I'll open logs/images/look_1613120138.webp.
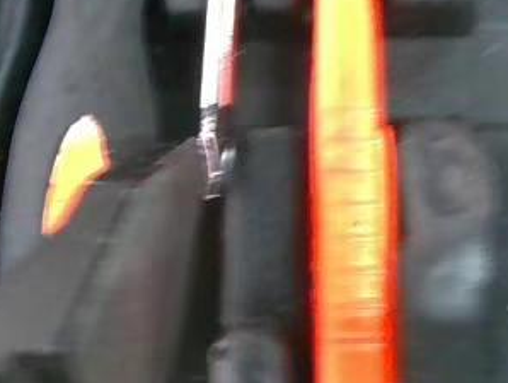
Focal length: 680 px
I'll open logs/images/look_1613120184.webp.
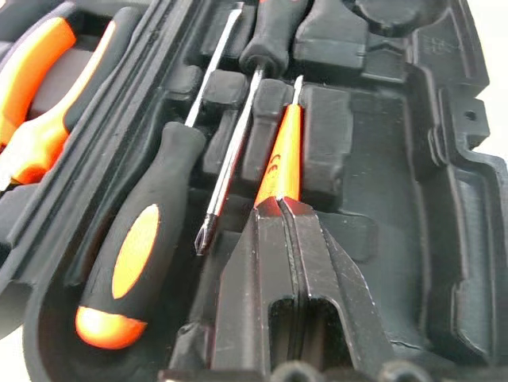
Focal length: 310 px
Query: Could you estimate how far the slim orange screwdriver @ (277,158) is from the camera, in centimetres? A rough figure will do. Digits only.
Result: 12
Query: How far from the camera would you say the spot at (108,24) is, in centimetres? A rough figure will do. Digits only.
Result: 17
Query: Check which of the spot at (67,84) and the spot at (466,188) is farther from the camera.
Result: spot at (67,84)
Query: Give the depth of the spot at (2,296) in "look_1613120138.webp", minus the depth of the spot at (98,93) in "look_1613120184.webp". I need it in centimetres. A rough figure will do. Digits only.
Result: -5
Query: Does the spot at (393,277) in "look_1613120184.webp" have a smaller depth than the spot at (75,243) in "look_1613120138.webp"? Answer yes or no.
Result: no
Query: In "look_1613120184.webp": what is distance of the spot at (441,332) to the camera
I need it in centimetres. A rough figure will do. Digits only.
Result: 10
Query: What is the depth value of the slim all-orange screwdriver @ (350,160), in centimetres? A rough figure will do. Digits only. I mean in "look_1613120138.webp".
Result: 10
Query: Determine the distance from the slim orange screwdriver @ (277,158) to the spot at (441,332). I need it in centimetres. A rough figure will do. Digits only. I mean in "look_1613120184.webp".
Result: 8
